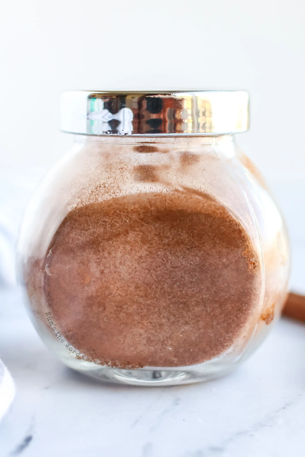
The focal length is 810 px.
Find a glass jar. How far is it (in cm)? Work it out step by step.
Pixel: (153, 239)
Opposite edges: (153, 383), (155, 93)
Apparent size = √((155 − 153)² + (383 − 93)²) = 290 px
True size ≈ 7.6 cm
Distance from the camera = focal length × true size / apparent size = 810 × 7.6 / 290 = 21.2 cm
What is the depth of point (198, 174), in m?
0.212
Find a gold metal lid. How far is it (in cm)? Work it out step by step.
Pixel: (154, 112)
Opposite edges: (62, 112), (247, 112)
Apparent size = 247 − 62 = 185 px
True size ≈ 4.8 cm
Distance from the camera = focal length × true size / apparent size = 810 × 4.8 / 185 = 21.0 cm
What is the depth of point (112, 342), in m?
0.212
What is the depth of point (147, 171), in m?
0.210
